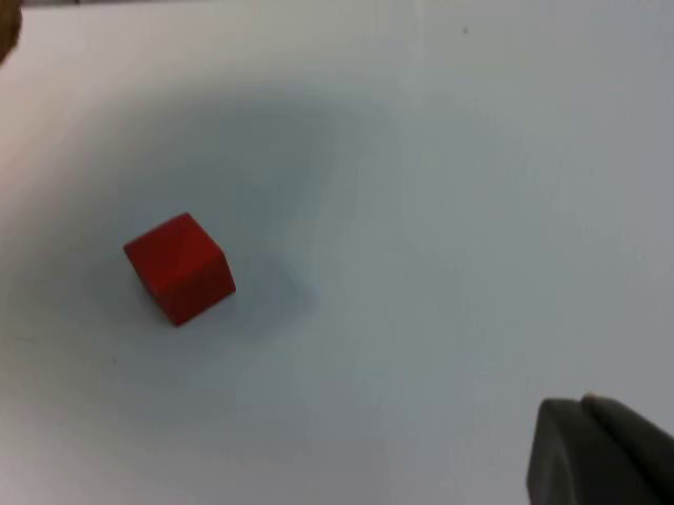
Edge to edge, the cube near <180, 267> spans 5.5 centimetres.
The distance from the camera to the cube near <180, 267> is 41.6 centimetres.
